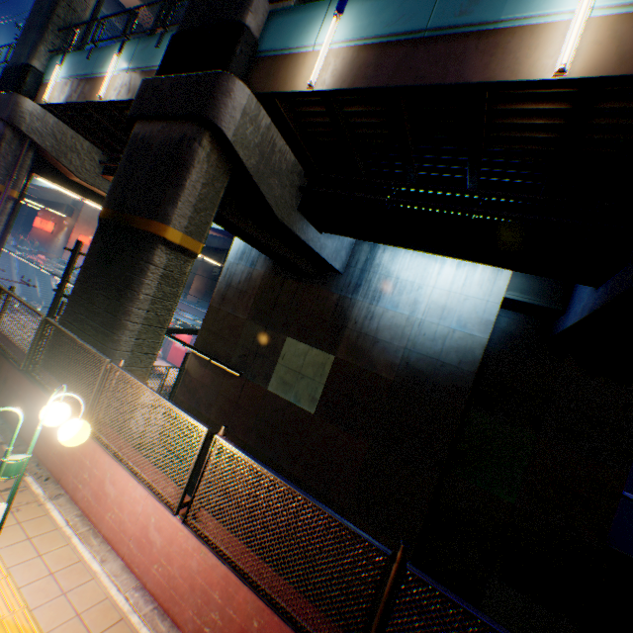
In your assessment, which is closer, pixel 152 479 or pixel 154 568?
pixel 154 568

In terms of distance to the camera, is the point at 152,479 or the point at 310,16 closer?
the point at 152,479

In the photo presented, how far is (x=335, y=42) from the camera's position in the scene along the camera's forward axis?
7648mm

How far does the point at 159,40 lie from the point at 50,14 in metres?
9.34

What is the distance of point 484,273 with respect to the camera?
43.9ft

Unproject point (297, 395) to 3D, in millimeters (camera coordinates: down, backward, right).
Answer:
(3994, -16078, -980)

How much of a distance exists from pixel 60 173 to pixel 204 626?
73.2ft

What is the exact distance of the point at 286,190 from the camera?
35.3ft

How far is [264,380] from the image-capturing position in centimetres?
1709

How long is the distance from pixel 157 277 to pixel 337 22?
7.78 meters

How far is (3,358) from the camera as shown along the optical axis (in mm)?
6961

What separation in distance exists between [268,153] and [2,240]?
1644cm

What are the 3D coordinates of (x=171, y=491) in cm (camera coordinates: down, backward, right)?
(254, -461, -211)

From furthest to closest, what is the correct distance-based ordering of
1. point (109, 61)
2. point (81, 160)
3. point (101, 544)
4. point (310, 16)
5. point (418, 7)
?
1. point (81, 160)
2. point (109, 61)
3. point (310, 16)
4. point (418, 7)
5. point (101, 544)

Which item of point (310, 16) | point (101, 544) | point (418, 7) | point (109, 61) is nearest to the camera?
point (101, 544)

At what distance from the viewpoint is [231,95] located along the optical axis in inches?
319

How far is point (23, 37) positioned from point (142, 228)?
57.2 feet

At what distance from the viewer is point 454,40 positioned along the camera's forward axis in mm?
6309

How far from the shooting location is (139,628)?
3670mm

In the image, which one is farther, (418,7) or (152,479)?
(418,7)

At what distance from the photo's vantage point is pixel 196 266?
71.1 m

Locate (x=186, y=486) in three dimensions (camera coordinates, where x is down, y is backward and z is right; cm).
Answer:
(218, -406, -167)

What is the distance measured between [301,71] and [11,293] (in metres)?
8.72
